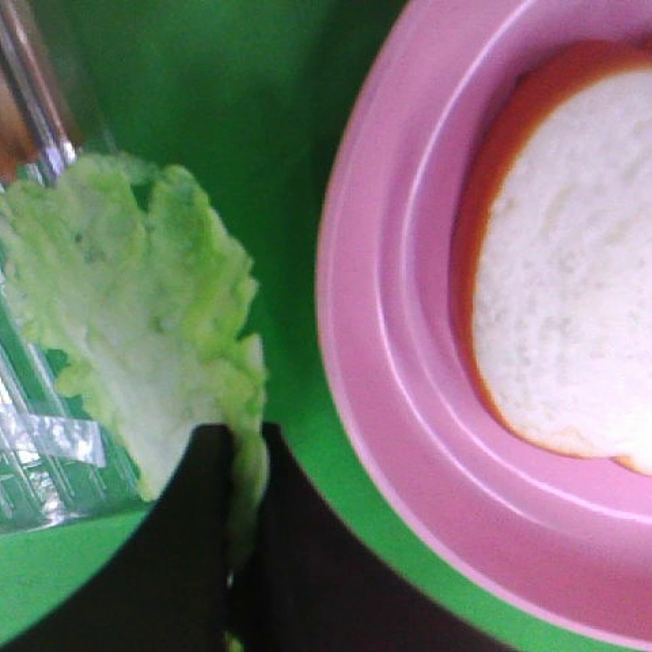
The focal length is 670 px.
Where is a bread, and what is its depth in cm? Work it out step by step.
Pixel: (561, 243)
Edge pixels: (559, 53), (559, 453)
Apparent size = 453 - 53 = 400 px
Physical size ~ 9.0 cm
Distance = focal length * physical size / apparent size = 670 * 9.0 / 400 = 15.1 cm
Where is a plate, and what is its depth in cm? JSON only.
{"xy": [561, 535], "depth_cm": 18.1}
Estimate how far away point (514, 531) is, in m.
0.178
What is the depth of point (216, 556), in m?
0.078
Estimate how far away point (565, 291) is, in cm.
14.3
